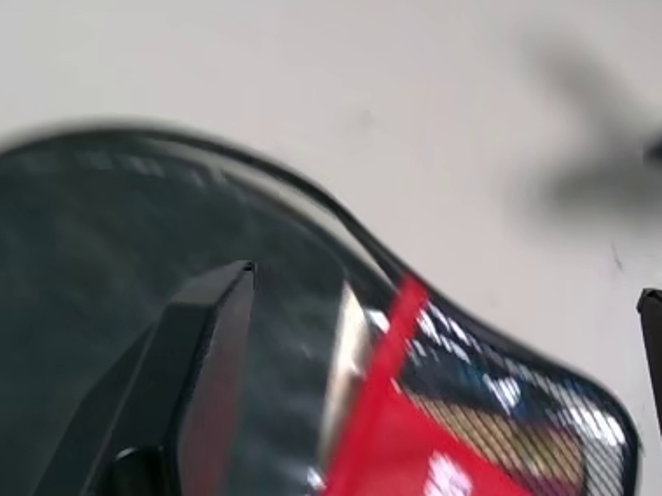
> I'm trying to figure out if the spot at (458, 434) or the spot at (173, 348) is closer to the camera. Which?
the spot at (173, 348)
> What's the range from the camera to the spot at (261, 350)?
25.1 cm
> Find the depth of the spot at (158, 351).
9.4 cm
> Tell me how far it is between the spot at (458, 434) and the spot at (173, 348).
19.4 cm
